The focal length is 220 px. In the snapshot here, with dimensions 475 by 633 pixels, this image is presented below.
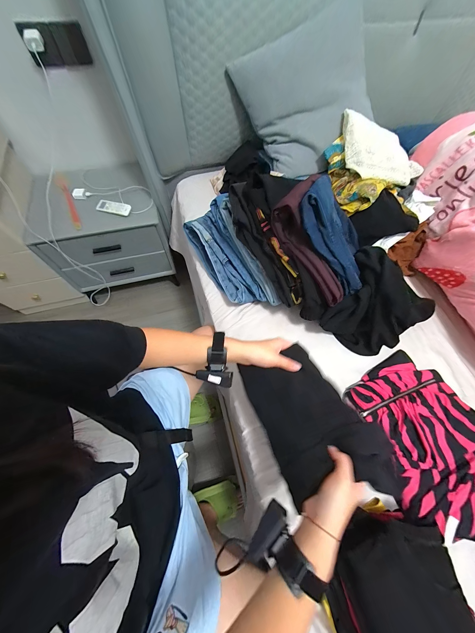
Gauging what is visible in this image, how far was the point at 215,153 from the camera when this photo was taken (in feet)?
2.78

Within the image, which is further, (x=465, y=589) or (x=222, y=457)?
(x=222, y=457)

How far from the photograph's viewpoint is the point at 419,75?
33.81 inches

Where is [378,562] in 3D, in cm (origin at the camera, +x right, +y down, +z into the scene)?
(20.8, 36.3, 32.2)

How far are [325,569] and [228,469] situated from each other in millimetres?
726

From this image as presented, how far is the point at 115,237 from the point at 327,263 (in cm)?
82.8

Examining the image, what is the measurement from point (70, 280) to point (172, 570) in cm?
110.7

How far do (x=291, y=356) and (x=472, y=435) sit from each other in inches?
17.74

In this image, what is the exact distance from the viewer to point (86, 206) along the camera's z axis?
87.2 cm

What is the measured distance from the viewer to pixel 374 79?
2.744ft

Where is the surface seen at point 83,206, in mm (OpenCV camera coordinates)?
(-613, -440, 871)

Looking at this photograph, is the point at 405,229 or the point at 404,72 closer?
the point at 405,229

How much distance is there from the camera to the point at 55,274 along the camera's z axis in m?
0.97

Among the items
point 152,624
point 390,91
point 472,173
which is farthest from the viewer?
point 390,91

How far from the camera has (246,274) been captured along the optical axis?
0.61m

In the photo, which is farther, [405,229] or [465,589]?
[405,229]

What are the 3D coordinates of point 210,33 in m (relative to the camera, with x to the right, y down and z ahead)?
(-0.077, -0.799, 0.616)

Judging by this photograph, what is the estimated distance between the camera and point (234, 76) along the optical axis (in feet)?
2.19

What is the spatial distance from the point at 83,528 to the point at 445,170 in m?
1.07

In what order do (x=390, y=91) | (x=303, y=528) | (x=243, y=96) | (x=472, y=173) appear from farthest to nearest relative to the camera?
1. (x=390, y=91)
2. (x=243, y=96)
3. (x=472, y=173)
4. (x=303, y=528)

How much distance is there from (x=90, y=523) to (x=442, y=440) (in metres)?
0.65

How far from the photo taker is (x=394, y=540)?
0.34m

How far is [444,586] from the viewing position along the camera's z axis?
33.1 cm
